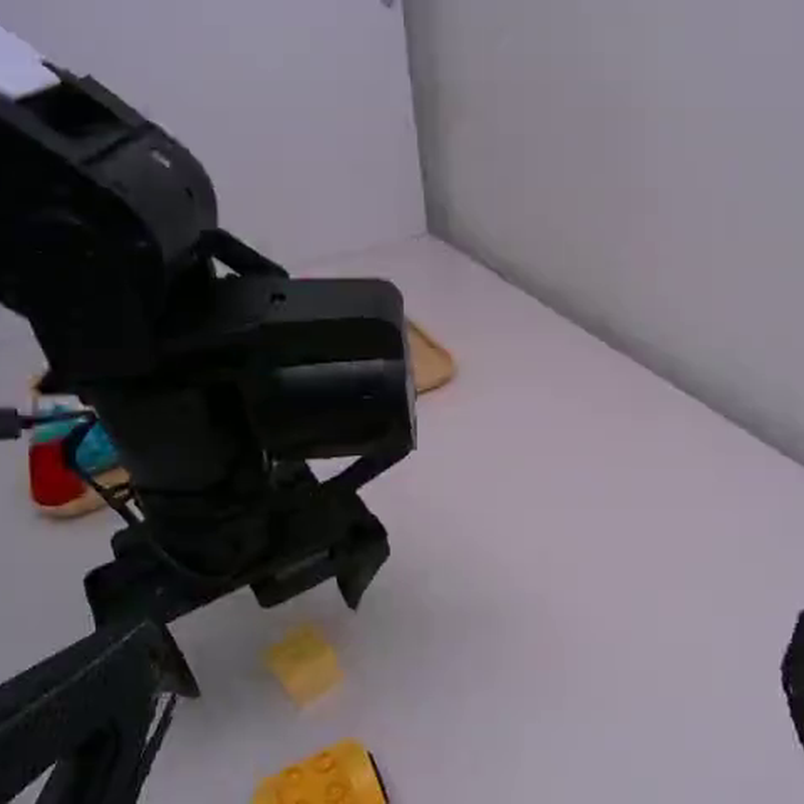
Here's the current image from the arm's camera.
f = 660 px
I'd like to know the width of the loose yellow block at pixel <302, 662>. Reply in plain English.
A gripper closing on the loose yellow block at pixel <302, 662> needs an opening of about 1.3 in.
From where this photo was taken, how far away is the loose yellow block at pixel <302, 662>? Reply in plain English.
The depth of the loose yellow block at pixel <302, 662> is 14.6 in.
